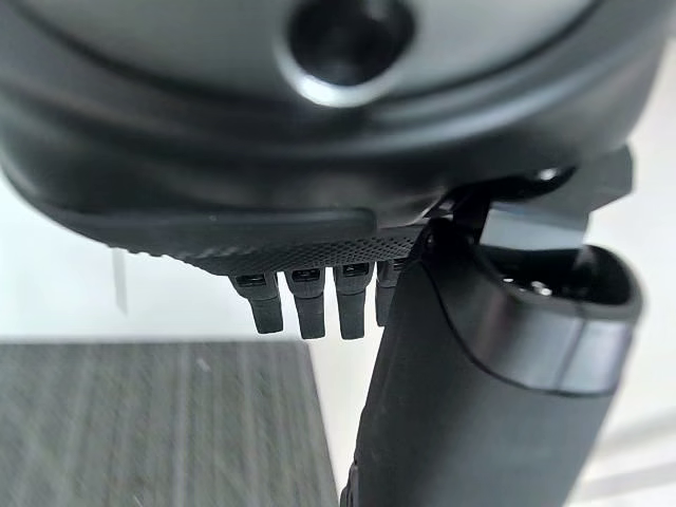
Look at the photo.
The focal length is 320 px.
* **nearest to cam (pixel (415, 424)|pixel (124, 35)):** pixel (124, 35)
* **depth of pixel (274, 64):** 4.7 cm
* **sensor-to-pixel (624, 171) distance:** 6.6 cm
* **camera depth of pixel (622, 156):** 6.7 cm
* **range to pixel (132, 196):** 6.1 cm
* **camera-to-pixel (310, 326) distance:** 17.1 cm
